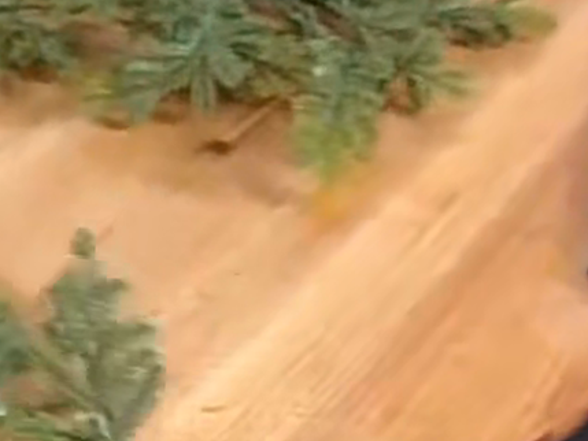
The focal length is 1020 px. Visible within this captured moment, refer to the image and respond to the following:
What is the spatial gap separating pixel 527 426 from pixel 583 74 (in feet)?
0.720

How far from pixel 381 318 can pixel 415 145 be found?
0.119 metres

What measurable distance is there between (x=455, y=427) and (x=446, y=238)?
96 millimetres

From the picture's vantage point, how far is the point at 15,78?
52.6cm

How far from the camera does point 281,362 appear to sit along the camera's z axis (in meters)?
0.395

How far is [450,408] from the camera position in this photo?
378 mm

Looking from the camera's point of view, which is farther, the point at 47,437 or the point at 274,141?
the point at 274,141

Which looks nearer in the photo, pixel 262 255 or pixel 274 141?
pixel 262 255

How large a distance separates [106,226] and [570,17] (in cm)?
28.0

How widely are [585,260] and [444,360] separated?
86 millimetres

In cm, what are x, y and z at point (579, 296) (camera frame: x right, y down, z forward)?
(11.5, 3.1, 41.8)

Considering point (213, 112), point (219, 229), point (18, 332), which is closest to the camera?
point (18, 332)

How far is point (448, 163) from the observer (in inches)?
19.06

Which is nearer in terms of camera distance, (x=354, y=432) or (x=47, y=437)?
(x=47, y=437)

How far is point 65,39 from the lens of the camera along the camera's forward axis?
52.1cm

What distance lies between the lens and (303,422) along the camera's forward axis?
0.373 m

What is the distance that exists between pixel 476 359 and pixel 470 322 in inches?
0.71

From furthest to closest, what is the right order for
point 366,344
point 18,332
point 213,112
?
point 213,112 > point 366,344 > point 18,332

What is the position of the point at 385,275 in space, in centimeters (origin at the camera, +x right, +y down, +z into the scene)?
(3.8, 2.3, 42.7)

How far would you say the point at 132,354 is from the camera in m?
0.368

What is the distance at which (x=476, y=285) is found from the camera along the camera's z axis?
0.419m

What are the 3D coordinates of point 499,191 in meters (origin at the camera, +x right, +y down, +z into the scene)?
(0.092, -0.013, 0.463)

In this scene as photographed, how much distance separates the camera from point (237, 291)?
1.385ft
